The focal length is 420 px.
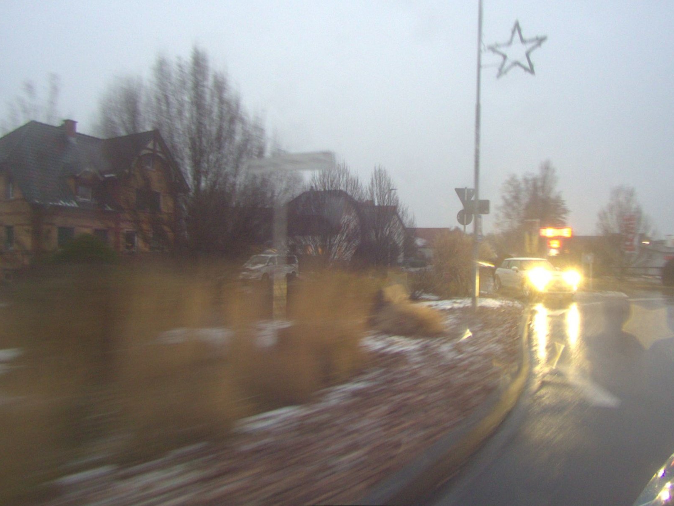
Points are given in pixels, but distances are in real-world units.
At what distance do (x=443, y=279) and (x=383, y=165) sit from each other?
14.3 m

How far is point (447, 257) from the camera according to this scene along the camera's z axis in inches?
538

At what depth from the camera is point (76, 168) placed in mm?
9901

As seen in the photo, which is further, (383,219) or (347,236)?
(383,219)

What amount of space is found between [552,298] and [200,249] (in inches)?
457

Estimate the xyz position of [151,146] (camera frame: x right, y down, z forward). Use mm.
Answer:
(-4060, -2252, 9294)

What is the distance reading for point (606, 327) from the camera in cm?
821

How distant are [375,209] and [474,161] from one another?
644 inches

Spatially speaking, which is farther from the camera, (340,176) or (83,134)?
(340,176)

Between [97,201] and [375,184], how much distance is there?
18.8 m

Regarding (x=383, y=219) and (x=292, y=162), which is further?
(x=383, y=219)

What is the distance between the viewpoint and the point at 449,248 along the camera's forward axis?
45.3 ft

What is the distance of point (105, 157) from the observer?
10.9 m

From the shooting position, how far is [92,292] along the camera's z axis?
531 cm

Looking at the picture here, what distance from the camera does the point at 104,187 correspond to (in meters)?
10.2

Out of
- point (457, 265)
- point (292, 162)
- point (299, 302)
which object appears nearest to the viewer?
point (299, 302)

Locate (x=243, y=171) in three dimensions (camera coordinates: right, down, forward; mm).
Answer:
(-1465, -1229, 6622)

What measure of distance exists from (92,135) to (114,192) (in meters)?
1.34

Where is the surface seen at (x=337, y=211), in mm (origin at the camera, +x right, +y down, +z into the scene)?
(48, -2182, 22701)

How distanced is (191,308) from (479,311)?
7.16 meters

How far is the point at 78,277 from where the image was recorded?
17.7 feet

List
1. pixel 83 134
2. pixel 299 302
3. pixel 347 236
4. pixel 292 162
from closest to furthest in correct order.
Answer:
pixel 299 302, pixel 292 162, pixel 83 134, pixel 347 236

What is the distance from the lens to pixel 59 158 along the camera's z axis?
10.8 metres
